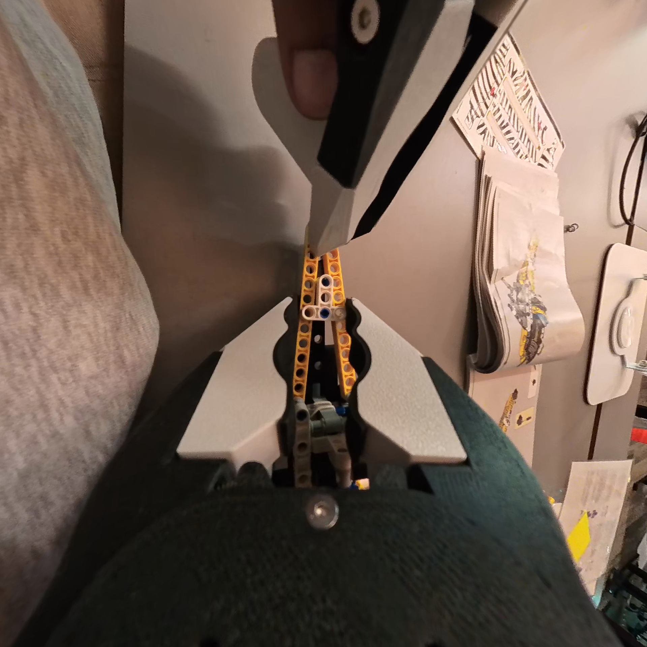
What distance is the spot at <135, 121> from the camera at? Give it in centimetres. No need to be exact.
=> Roughly 12 cm.
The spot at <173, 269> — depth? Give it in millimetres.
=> The spot at <173, 269> sits about 137 mm away.
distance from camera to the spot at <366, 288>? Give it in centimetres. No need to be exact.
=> Close to 19 cm.
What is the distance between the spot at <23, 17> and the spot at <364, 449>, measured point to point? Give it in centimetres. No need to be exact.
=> 18 cm
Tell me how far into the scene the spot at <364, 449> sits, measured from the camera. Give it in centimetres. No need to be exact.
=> 7 cm, roughly.
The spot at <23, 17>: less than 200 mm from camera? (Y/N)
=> Y
